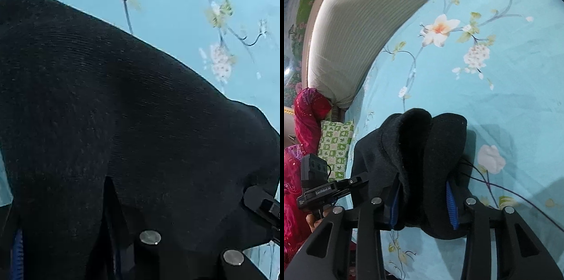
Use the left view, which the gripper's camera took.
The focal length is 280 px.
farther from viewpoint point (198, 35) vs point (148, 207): Point (198, 35)
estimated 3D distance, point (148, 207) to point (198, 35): 224 mm
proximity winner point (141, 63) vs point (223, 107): Point (141, 63)
